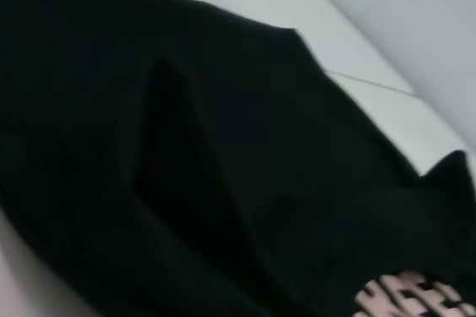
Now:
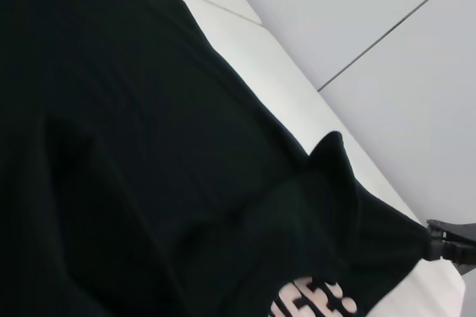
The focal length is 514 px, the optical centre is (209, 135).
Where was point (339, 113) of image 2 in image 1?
out of view
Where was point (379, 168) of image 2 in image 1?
out of view
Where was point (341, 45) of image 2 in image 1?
out of view
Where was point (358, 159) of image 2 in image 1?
out of view
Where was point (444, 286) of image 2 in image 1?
out of view
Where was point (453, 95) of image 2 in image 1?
out of view
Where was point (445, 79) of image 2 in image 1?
out of view
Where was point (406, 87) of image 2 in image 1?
out of view
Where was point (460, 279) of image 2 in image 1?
out of view
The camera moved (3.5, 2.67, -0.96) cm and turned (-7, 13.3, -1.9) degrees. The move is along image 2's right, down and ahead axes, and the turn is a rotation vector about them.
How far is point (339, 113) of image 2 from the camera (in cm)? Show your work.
Match in image 1: out of view, so can't triangulate
Estimated depth ≈ 101.1 cm
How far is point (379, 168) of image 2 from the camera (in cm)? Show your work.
Match in image 1: out of view, so can't triangulate
Estimated depth ≈ 97.9 cm
